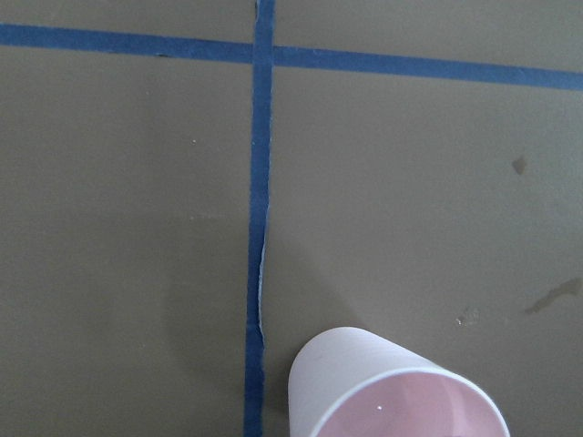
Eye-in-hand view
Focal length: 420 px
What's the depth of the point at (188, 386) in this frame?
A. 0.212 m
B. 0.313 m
A.
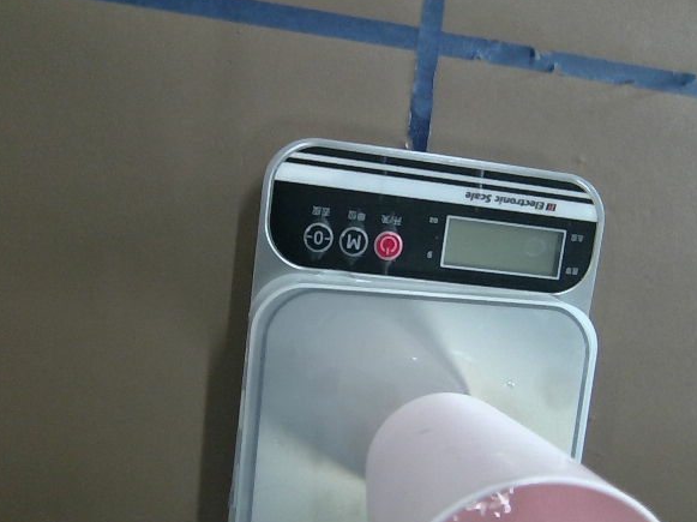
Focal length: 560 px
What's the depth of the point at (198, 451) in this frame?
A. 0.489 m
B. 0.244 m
B.
